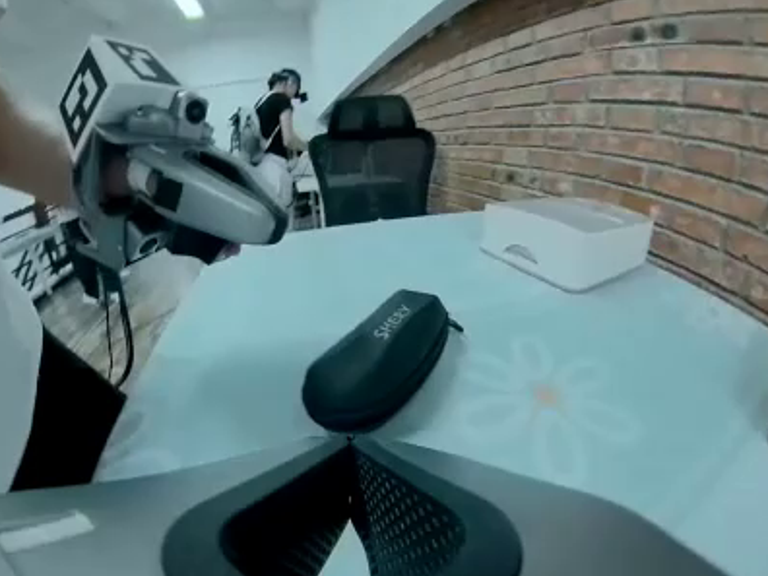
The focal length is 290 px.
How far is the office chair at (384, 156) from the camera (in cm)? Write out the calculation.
True size ~ 52.0 cm
Edges: (312, 165), (436, 150)
Size in pixels = sqrt((436 - 312)**2 + (165 - 150)**2) = 125 px
Distance from the camera = focal length * true size / size in pixels = 290 * 52.0 / 125 = 120.6 cm
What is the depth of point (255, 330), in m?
0.330
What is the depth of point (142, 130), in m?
0.147
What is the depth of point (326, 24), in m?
2.480
